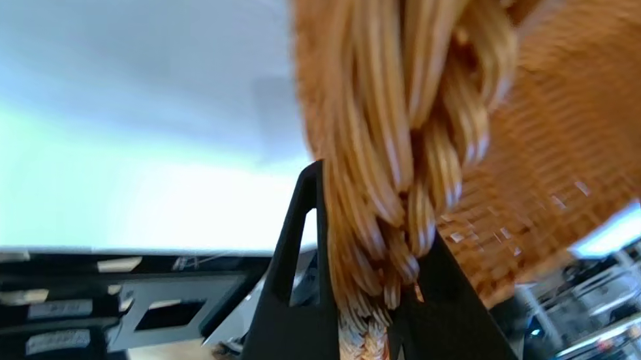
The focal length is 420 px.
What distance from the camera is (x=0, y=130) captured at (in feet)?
0.572

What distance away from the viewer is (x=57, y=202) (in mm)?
216

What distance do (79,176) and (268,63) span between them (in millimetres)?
110

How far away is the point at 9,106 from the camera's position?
0.168 metres

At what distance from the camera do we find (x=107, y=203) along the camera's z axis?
0.230m

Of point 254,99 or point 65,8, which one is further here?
point 254,99

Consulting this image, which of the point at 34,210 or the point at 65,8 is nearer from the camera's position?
the point at 65,8

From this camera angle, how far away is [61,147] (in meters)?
0.191

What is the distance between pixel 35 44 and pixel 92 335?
243mm

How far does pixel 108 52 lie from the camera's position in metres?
0.166

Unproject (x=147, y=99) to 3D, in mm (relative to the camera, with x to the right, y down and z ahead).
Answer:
(-77, -36, 188)

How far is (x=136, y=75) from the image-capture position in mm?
177

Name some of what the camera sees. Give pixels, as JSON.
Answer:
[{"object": "rim strands", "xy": [394, 168]}]

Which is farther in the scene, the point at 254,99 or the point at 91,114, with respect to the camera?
the point at 254,99

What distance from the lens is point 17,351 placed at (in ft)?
0.959

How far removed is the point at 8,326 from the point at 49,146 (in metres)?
0.183

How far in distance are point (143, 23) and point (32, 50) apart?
4.1 centimetres

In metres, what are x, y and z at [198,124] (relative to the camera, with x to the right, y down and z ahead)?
(-0.060, -0.027, 0.210)
